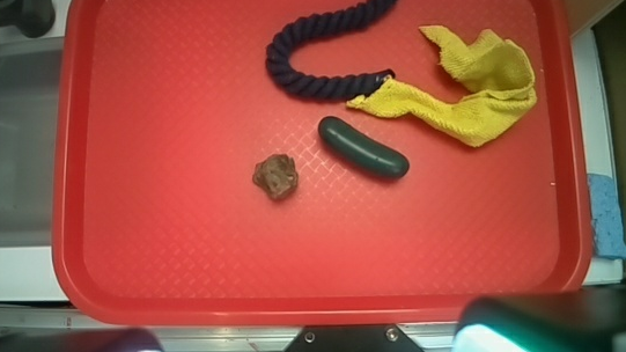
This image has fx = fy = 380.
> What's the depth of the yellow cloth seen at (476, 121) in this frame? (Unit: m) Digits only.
0.267
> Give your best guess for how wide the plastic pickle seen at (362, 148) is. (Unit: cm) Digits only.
2.2
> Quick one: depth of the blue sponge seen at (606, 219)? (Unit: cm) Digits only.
29.4
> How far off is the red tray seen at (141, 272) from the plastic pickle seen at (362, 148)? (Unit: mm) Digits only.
190
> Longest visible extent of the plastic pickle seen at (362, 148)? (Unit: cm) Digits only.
7.1
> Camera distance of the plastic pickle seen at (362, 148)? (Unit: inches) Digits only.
10.8
